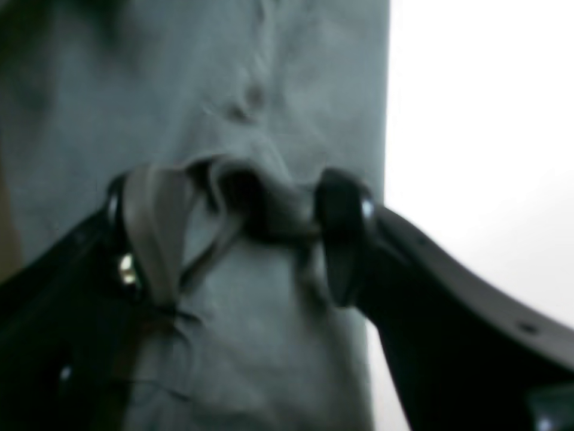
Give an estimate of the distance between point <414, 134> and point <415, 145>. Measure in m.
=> Approx. 0.005 m
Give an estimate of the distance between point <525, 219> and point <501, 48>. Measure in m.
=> Approx. 0.076 m
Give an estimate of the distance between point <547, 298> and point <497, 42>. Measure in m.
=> Approx. 0.111 m
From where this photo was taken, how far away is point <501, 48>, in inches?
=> Approx. 6.1 in
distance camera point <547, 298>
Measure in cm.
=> Approx. 14.1 cm
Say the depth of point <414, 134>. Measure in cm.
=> Approx. 15.8 cm
